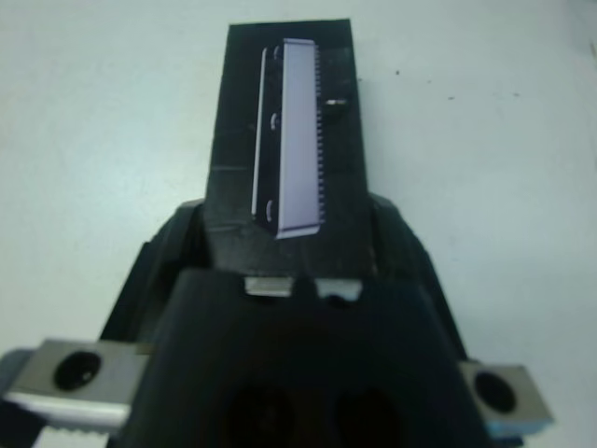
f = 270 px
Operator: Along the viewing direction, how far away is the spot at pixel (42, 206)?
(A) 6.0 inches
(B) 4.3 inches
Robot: A
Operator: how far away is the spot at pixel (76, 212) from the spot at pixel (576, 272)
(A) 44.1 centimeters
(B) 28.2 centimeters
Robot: B
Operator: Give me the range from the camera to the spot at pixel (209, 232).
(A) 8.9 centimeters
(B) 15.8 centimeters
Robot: A
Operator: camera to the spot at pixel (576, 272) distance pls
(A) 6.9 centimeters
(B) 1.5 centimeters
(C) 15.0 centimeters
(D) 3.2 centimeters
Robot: C
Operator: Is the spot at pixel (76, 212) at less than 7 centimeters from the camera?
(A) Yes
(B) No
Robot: B
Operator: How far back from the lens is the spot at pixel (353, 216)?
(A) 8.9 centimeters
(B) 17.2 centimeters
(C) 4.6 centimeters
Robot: A
